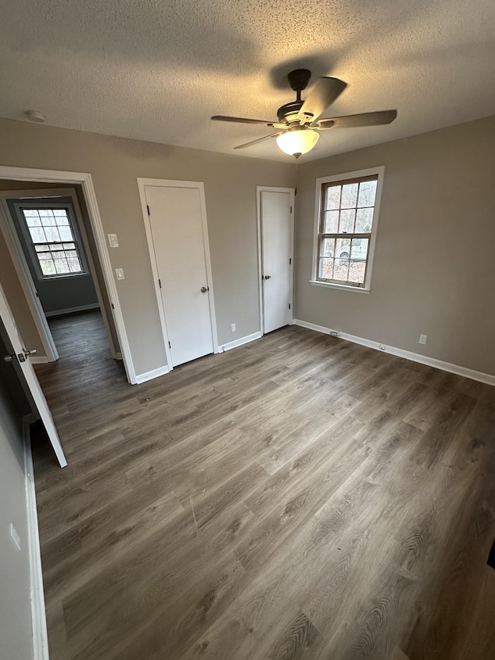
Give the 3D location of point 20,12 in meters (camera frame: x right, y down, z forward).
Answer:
(-0.88, -1.24, 1.01)

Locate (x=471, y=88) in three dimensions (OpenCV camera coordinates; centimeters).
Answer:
(150, -162, 175)

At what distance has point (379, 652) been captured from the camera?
1.04m

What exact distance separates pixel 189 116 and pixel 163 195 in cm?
84

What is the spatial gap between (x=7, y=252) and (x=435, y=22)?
4254 millimetres

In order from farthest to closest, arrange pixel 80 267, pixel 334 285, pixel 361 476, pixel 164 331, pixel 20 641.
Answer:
1. pixel 80 267
2. pixel 334 285
3. pixel 164 331
4. pixel 361 476
5. pixel 20 641

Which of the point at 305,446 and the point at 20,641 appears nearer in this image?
the point at 20,641

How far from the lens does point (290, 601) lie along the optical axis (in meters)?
1.19

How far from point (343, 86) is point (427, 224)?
6.82 ft

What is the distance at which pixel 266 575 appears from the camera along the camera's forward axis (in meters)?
1.29

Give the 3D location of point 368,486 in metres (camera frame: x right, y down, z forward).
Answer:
(0.79, 1.03, 1.70)

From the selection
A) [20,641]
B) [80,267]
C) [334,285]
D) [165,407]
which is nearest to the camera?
[20,641]

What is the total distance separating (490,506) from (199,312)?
2.99 meters

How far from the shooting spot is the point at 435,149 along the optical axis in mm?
2533

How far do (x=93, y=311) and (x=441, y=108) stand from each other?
6.53 m

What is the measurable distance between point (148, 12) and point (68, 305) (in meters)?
6.08

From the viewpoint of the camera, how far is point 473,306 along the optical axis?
8.56ft

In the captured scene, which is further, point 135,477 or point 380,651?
point 135,477

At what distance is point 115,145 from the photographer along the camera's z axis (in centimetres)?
233

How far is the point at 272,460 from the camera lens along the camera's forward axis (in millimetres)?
1921

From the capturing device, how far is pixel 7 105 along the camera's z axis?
1.68 metres

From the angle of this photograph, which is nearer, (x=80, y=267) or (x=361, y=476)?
(x=361, y=476)

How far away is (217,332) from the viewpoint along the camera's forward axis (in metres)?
3.54
